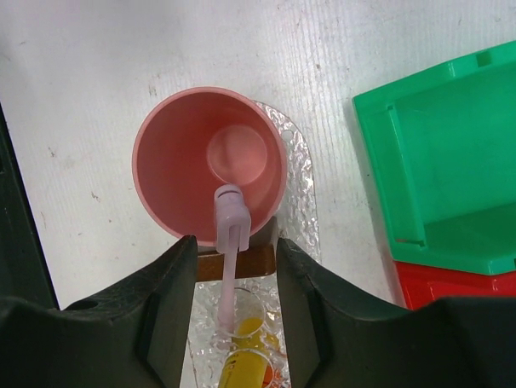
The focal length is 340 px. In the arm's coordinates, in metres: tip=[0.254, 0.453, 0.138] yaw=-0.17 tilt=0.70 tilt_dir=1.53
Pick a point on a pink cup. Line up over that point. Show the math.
Pink cup: pixel (206, 138)
Going straight down, the gripper lands at: (236, 242)
Error right in the picture ~ -0.038 m
Error up in the picture ~ 0.048 m
Picture right, in the arm's axes = (cos(yaw), sin(yaw)) = (cos(-0.17), sin(-0.17)) = (0.986, -0.169)
Picture up, in the arm's axes = (-sin(yaw), cos(yaw)) = (0.169, 0.986)
Move = error right * picture right + error up * picture up = -0.038 * (0.986, -0.169) + 0.048 * (0.169, 0.986) = (-0.029, 0.054) m
Target = tip + move = (0.254, 0.453) + (-0.029, 0.054) = (0.225, 0.507) m
Distance to move = sqrt((-0.029)**2 + 0.054**2) = 0.061 m
Lined up before moving (within 0.02 m)? 0.061 >= 0.02, so no
